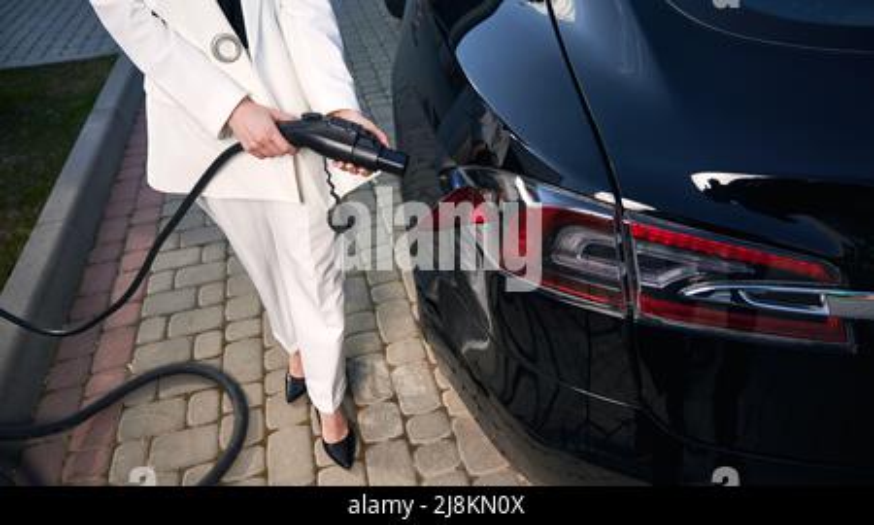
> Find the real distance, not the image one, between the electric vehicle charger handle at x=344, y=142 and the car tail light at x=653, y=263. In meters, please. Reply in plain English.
Straight-line distance, the electric vehicle charger handle at x=344, y=142 to the car tail light at x=653, y=263: 0.64 metres.
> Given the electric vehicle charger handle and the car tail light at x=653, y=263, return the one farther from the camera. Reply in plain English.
Measured from the camera, the farther of the electric vehicle charger handle and the car tail light at x=653, y=263 is the electric vehicle charger handle.
